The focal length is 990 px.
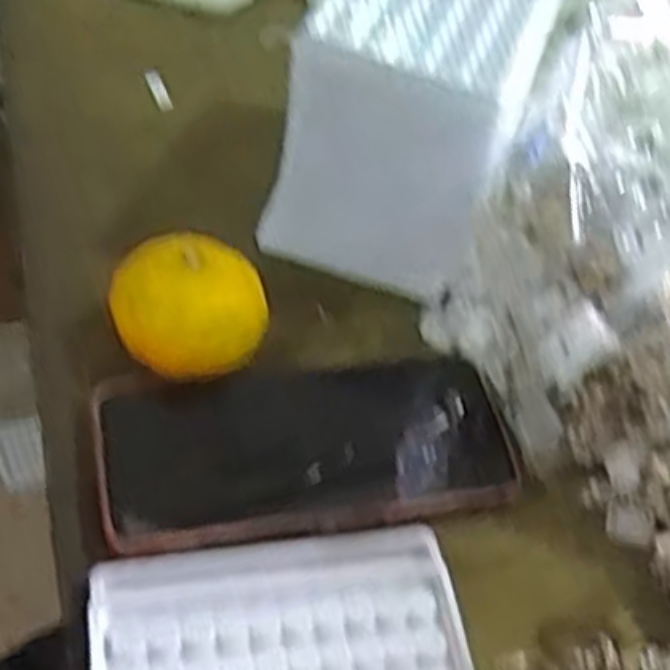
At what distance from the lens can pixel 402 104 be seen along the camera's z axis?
1.308 feet

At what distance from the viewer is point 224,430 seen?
68.5 cm

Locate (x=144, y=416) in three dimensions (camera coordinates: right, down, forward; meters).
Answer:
(-0.126, 0.055, 0.672)

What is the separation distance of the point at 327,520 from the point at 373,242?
0.139 metres

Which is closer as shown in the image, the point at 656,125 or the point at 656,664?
the point at 656,664

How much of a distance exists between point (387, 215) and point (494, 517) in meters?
0.142

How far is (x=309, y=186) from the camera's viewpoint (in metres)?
0.456

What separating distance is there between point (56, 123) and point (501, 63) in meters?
0.227

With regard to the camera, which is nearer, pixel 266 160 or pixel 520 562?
pixel 520 562

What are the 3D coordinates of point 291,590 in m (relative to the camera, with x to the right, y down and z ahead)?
(-0.016, 0.095, 0.366)

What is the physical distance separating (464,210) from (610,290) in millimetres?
85

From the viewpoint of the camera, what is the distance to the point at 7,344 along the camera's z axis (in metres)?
1.372

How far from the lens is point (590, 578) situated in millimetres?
398

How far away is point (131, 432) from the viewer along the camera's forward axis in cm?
67.4

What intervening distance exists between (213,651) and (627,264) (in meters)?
0.212

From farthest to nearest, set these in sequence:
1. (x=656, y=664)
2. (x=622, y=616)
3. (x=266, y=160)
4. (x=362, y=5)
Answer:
(x=266, y=160)
(x=362, y=5)
(x=622, y=616)
(x=656, y=664)

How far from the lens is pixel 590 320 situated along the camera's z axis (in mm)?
365

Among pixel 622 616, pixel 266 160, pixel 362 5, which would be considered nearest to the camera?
pixel 622 616

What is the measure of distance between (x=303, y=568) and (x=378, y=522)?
1.46 inches

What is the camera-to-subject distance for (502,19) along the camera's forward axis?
446mm

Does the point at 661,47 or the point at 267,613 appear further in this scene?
the point at 661,47

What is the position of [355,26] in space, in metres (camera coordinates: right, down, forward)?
(0.009, -0.129, 0.427)

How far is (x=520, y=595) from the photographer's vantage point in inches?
15.38
